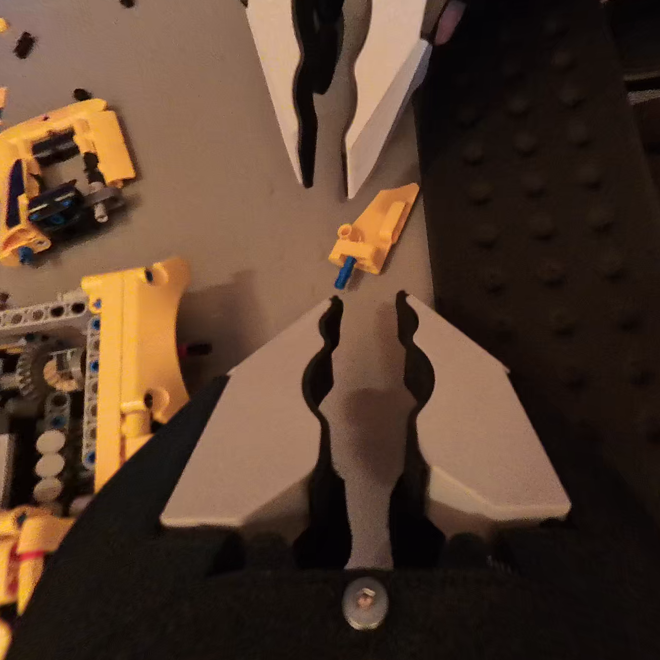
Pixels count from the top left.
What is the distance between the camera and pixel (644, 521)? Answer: 6 cm or so.
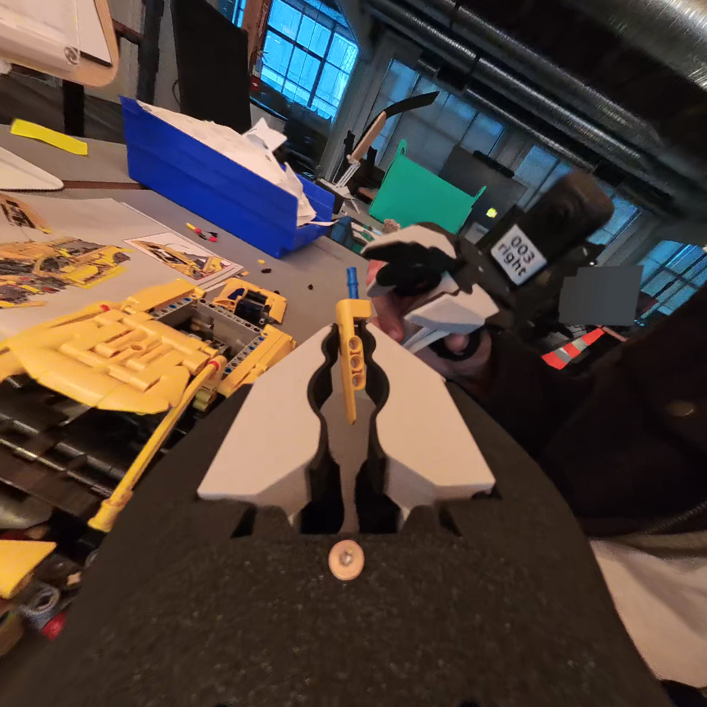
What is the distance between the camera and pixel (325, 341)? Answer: 12 cm or so.
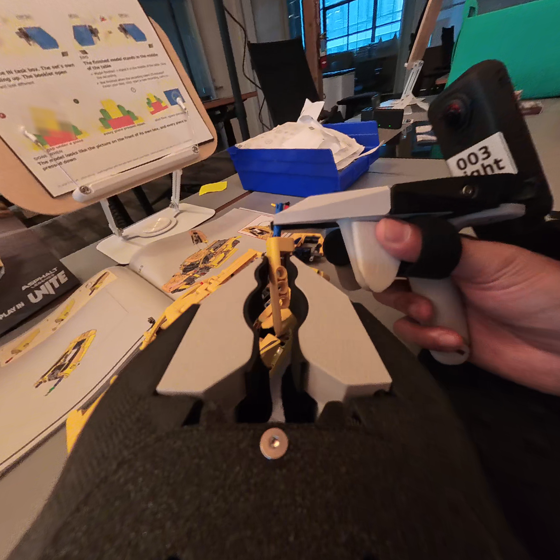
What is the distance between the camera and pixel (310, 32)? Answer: 331 cm or so.
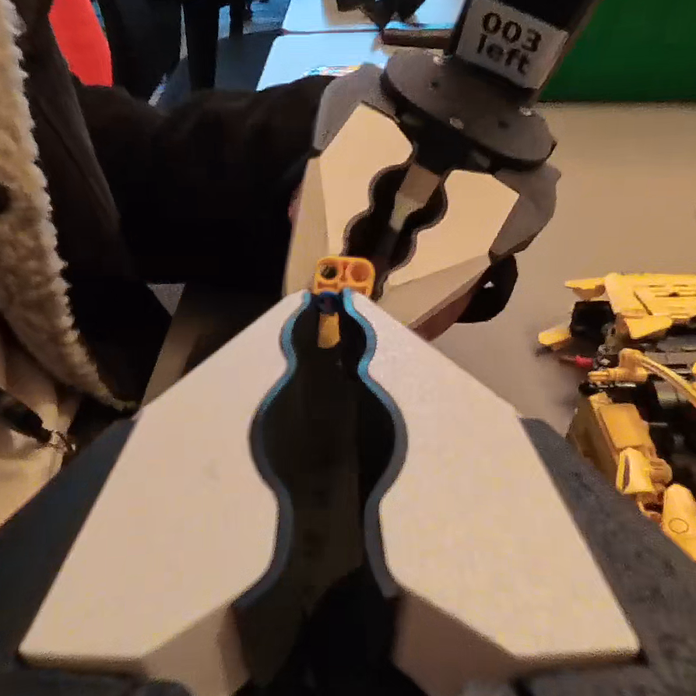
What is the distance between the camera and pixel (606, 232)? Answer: 44 cm or so.
